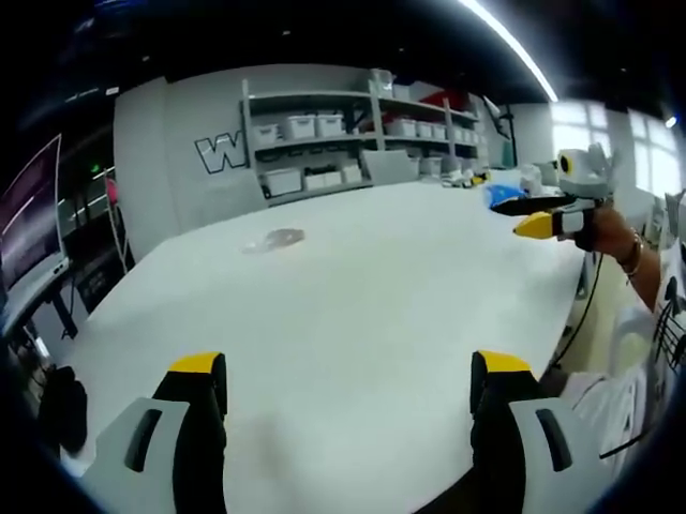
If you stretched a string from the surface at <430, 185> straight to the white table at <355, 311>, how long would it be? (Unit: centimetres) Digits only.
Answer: 117.3
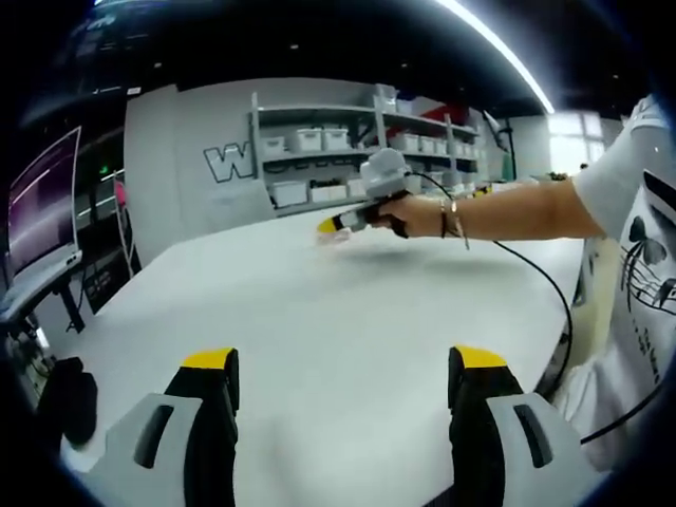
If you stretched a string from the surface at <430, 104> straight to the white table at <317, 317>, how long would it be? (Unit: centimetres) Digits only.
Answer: 513.1
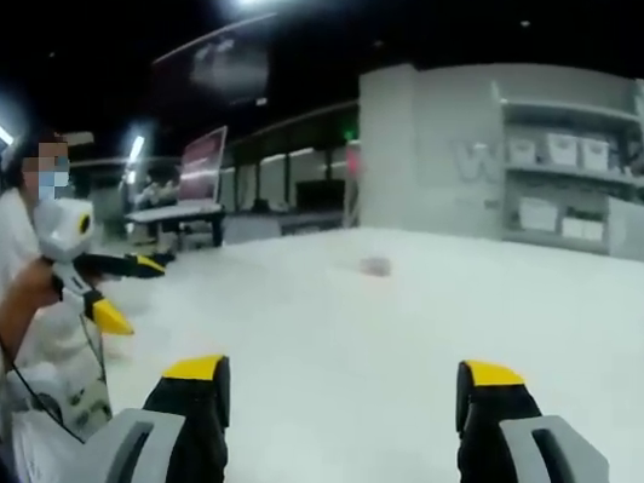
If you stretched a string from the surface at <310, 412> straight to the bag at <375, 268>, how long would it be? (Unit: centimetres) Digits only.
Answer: 37.3
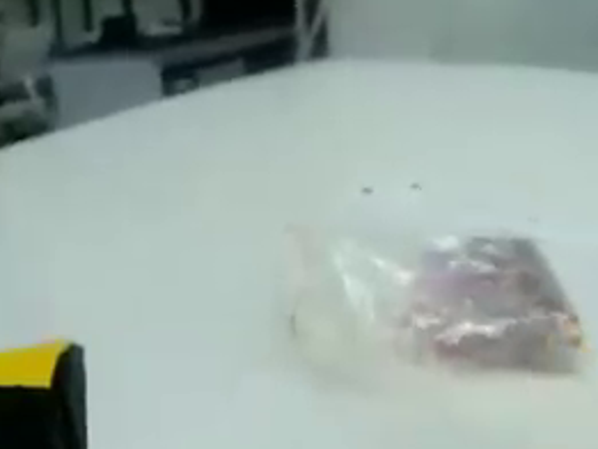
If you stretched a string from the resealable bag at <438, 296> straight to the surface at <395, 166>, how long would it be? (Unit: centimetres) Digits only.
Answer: 21.0
